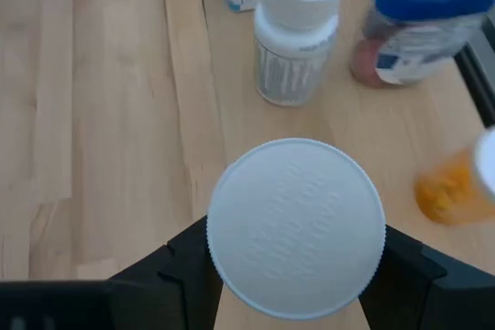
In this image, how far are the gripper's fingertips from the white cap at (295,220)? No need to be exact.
3 cm
